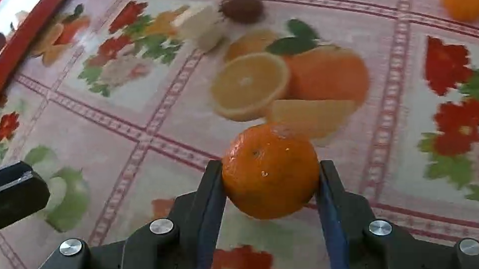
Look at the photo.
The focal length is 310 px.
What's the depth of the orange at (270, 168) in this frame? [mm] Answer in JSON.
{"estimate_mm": 101}
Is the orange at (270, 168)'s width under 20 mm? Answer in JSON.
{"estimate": false}
